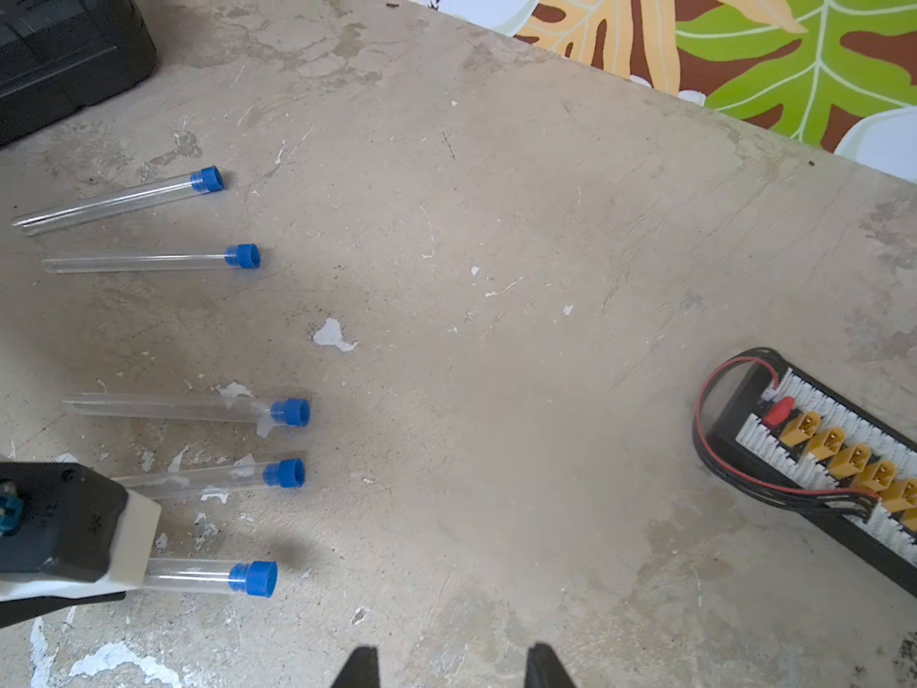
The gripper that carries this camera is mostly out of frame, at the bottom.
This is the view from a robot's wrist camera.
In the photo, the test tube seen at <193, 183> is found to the left of the gripper.
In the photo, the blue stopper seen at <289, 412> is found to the left of the gripper.
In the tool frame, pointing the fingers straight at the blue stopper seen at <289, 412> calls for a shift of 10.0 cm left and 4.1 cm down.
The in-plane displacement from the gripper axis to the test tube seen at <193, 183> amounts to 20.3 cm left and 7.4 cm up.
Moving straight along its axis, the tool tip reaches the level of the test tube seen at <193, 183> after 33.1 cm.
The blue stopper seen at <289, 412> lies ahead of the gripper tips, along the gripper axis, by 19.0 cm.
